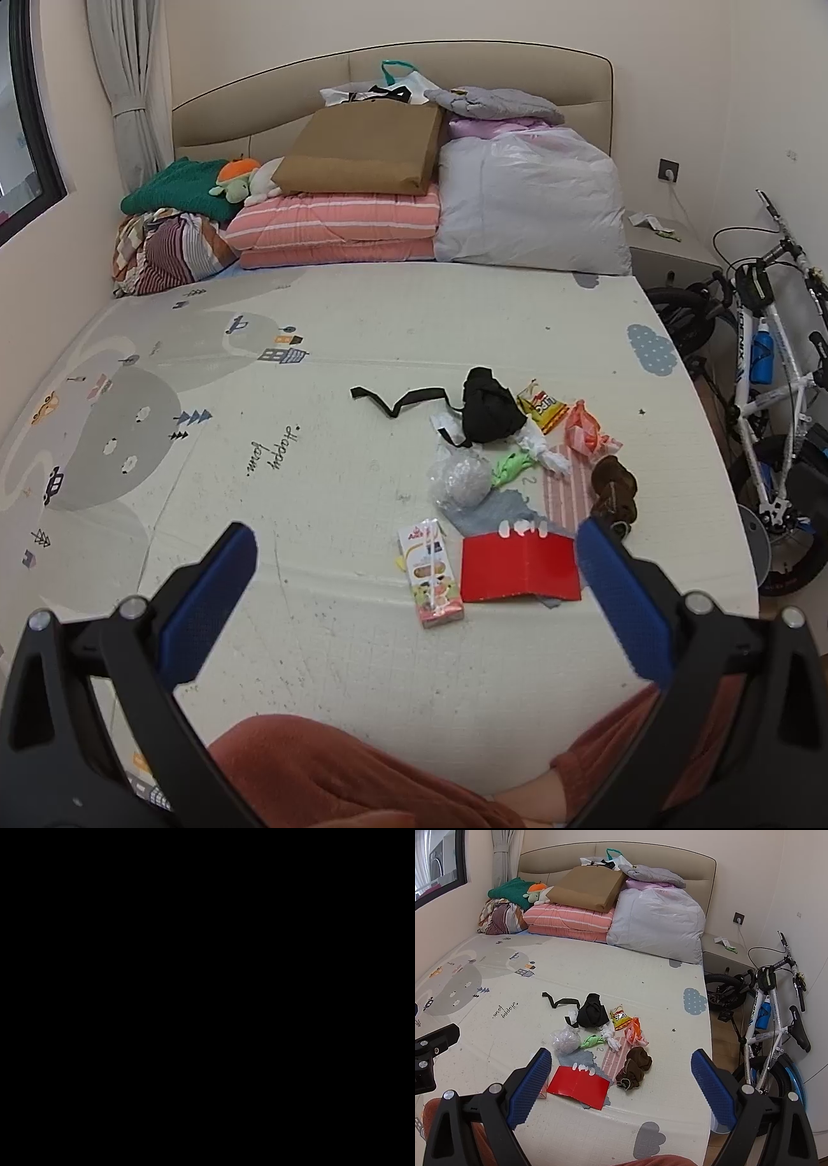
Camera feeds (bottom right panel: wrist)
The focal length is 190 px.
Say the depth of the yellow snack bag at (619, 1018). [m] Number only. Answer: 0.598
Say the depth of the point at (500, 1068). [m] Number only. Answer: 0.432
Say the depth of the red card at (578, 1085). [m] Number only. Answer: 0.403
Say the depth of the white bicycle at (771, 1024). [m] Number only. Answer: 0.735
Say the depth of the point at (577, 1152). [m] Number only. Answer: 0.311
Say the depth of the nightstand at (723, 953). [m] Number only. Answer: 1.142
